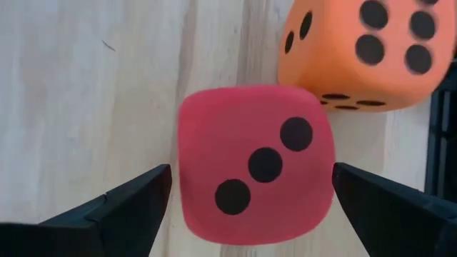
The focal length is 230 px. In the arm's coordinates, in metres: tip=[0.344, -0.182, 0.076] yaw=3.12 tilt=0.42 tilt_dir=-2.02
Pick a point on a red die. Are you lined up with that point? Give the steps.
Red die: at (255, 160)
Where the gripper would land: (249, 170)
Gap right in the image ≈ 0.003 m
Gap up in the image ≈ 0.004 m
Image right, in the arm's axes = (cos(yaw), sin(yaw)) = (cos(3.12), sin(3.12)) = (-1.000, 0.022)
Image up, in the arm's axes = (-sin(yaw), cos(yaw)) = (-0.022, -1.000)
Move = gap right × image right + gap up × image up = 0.003 × (-1.000, 0.022) + 0.004 × (-0.022, -1.000) = (-0.003, -0.004) m
Target = tip + move = (0.344, -0.182) + (-0.003, -0.004) = (0.341, -0.186) m
Length of the move = √((-0.003)² + (-0.004)²) = 0.005 m
Lined up (within 0.02 m)? 0.005 < 0.02, so yes
